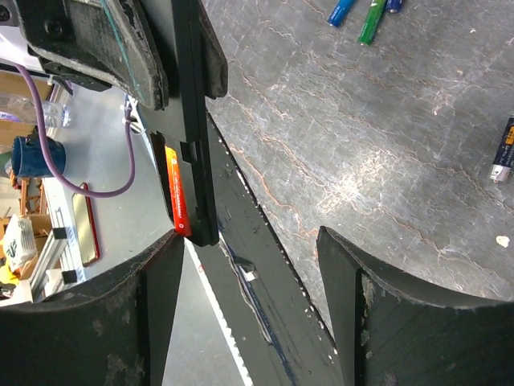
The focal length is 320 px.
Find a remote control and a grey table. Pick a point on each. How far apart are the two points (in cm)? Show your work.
Remote control: pixel (191, 121), depth ≈ 10.6 cm
Grey table: pixel (385, 145), depth ≈ 24.0 cm
Difference in the image plane ≈ 12.2 cm
Depth difference = 24.0 − 10.6 = 13.4 cm
Total distance = √(difference in the image plane² + depth difference²) = √(12.2² + 13.4²) = 18.1 cm
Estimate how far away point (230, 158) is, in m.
0.354
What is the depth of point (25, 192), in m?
2.859
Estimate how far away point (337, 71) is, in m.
0.267
